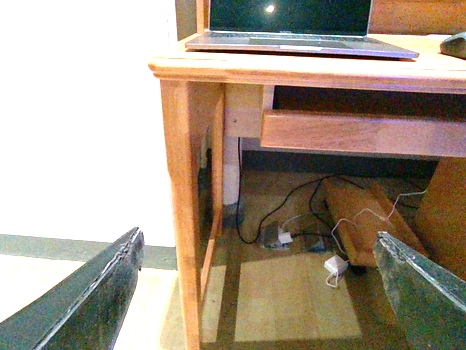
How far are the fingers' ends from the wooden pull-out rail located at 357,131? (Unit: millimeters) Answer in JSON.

{"value_mm": 304}

